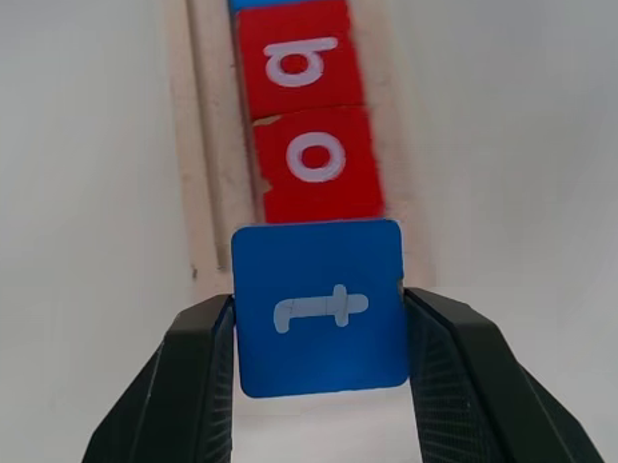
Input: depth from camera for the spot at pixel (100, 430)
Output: around 0.062 metres
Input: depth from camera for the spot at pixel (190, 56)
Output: around 0.159 metres
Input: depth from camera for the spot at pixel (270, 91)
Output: around 0.150 metres
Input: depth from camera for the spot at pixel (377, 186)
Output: around 0.145 metres
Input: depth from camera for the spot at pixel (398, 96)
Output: around 0.154 metres
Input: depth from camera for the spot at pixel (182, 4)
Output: around 0.164 metres
